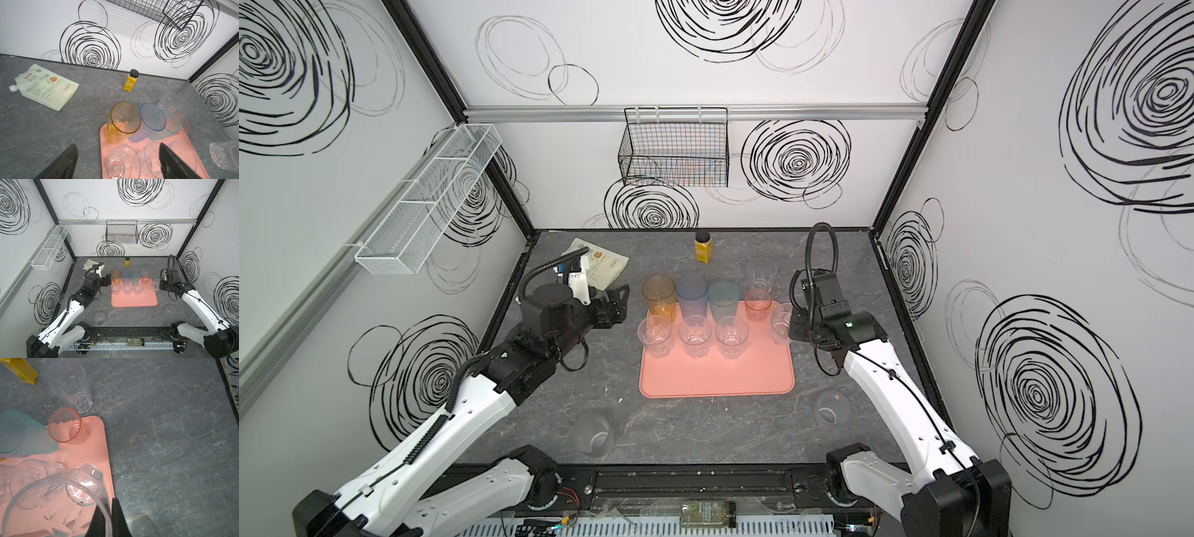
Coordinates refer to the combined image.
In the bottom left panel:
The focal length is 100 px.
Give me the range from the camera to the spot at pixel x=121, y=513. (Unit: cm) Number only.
7.4

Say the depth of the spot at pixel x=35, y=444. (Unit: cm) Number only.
18.8

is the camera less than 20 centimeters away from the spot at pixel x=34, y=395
No

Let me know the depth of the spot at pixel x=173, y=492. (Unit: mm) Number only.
256

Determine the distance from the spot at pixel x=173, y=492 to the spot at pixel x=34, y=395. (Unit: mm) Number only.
485

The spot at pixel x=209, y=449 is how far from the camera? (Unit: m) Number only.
0.270

